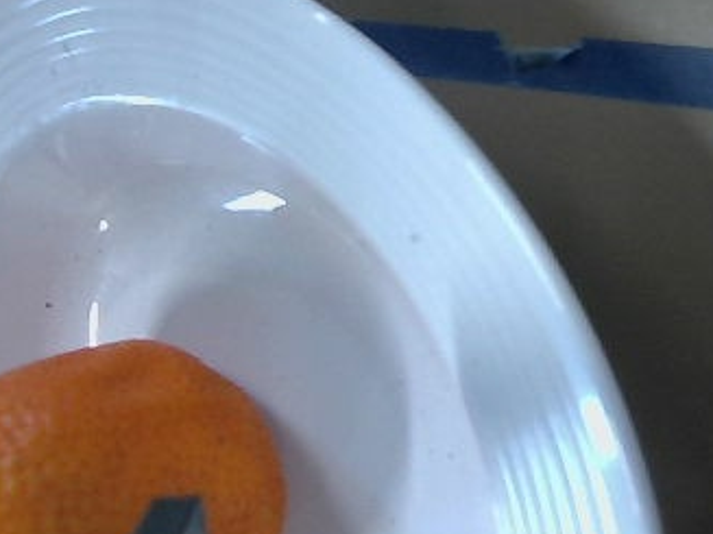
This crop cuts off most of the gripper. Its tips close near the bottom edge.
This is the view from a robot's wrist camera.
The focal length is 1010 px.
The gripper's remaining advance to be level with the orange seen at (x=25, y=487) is 19 millimeters.
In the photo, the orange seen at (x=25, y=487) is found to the left of the gripper.
